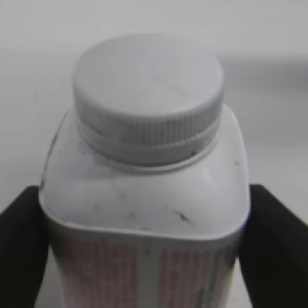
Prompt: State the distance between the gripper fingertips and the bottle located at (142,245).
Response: 2 cm

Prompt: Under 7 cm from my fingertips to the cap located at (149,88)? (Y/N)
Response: Y

